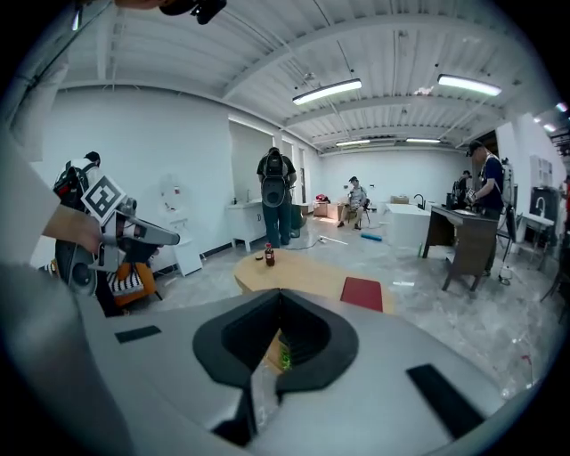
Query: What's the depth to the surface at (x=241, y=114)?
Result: About 2360 millimeters
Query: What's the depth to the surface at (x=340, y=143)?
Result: About 4265 millimeters
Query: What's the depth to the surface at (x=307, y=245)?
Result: About 2376 millimeters
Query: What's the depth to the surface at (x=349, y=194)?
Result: About 3263 millimeters
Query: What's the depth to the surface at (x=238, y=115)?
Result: About 2293 millimeters
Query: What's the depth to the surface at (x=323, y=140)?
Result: About 4396 millimeters
